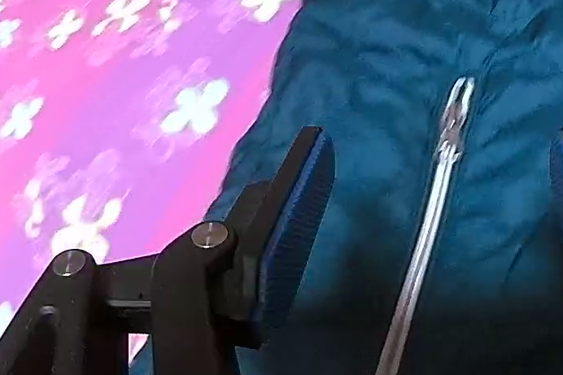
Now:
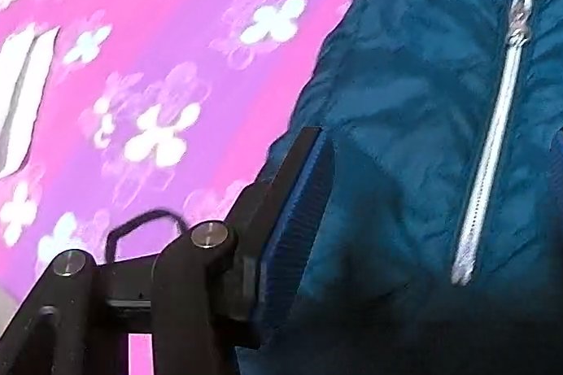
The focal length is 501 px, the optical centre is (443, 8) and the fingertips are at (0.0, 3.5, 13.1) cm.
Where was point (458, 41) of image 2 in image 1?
[380, 154]
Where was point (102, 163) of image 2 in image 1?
[33, 254]
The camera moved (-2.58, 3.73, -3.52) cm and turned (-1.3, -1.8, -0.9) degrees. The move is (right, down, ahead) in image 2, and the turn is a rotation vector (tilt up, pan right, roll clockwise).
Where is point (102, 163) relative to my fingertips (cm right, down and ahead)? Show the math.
In image 1: (33, 254)
Lens distortion: too large to triangulate
Estimated depth ≈ 21.4 cm
Right of the camera ≈ -18.4 cm
Down from the camera ≈ 8.3 cm
Offset = (right, down, depth) - fingertips = (-18.4, 8.3, 21.4) - (0.0, 3.5, 13.1) = (-18.4, 4.8, 8.3) cm
Between the fingers? no
